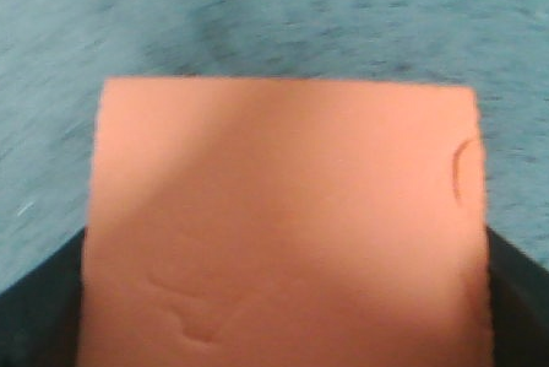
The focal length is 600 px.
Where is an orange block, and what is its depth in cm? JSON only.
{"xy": [284, 265], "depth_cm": 8.9}
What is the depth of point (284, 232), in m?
0.090
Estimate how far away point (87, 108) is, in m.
0.221
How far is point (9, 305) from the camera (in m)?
0.081
